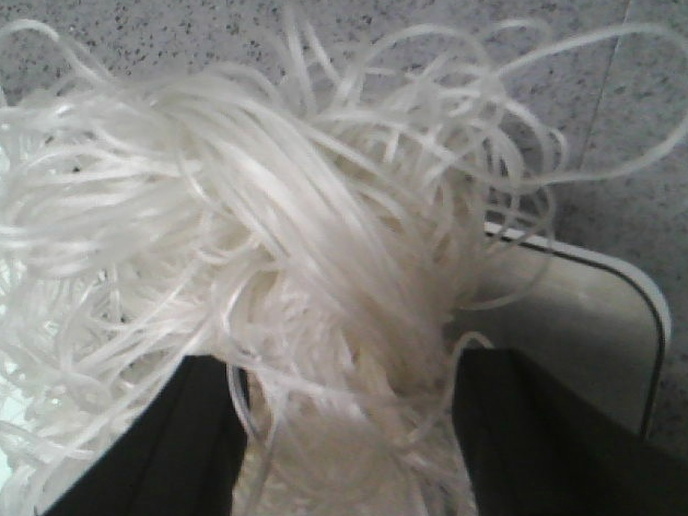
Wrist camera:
Q1. Point (x=33, y=477) is how far from the camera?
A1. Approximately 6.1 in.

Q2. What's the distance from my viewpoint to point (x=385, y=202)?
A2. Approximately 5.3 in.

Q3. Please determine how far apart point (x=37, y=380) and point (x=676, y=348) are.
A3. Approximately 7.8 in.

Q4. Need depth of point (x=676, y=348) from the camera.
A4. Approximately 7.2 in.

Q5. Need depth of point (x=415, y=323) from the camera.
A5. Approximately 5.2 in.

